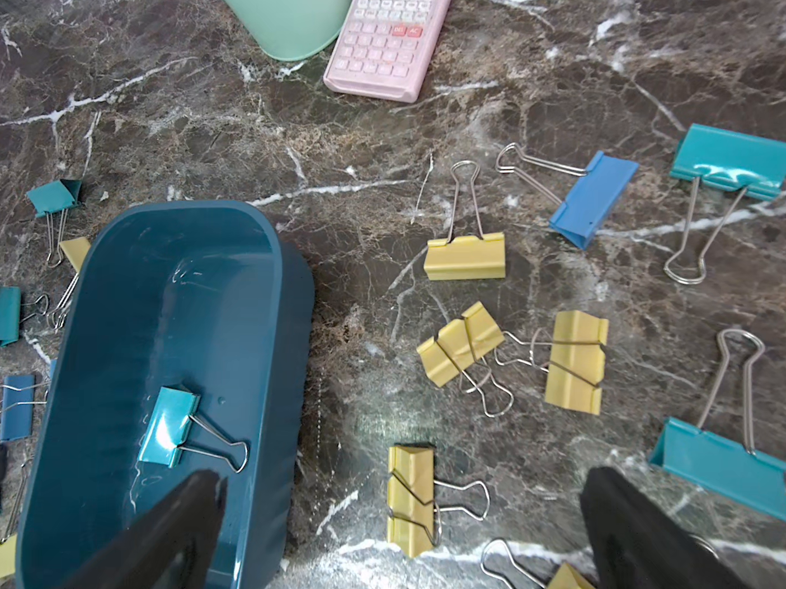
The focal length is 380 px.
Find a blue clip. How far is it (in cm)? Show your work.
Position in the image: (582, 212)
Opposite edges: (511, 143), (611, 208)
Size in pixels = √((611 - 511)² + (208 - 143)²) = 119 px
Real size ≈ 7.7 cm
Distance from the camera = focal length · real size / size in pixels = 380 · 7.7 / 119 = 24.6 cm
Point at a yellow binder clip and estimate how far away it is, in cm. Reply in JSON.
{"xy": [466, 257], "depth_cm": 23.9}
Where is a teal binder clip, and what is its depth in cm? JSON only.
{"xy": [723, 464], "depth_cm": 18.3}
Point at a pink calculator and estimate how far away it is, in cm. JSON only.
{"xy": [387, 37], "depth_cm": 29.1}
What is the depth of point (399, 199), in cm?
27.8
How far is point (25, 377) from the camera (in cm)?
34.1
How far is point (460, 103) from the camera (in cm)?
28.0
